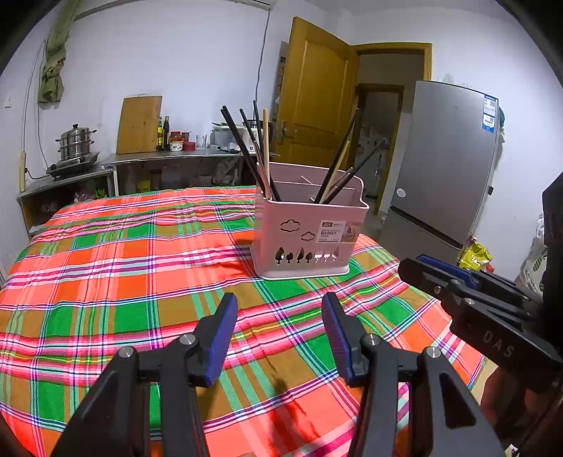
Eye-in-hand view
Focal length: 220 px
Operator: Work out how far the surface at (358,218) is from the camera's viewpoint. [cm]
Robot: 27.8 cm or so.
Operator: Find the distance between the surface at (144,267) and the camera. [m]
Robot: Somewhere near 0.263 m.
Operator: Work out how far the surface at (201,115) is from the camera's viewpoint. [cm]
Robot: Its depth is about 141.0 cm.
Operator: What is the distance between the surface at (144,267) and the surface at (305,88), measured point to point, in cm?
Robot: I get 172.8 cm.
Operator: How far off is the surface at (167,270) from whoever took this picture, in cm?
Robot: That's 26.9 cm.
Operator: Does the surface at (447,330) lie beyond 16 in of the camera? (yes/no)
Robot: No
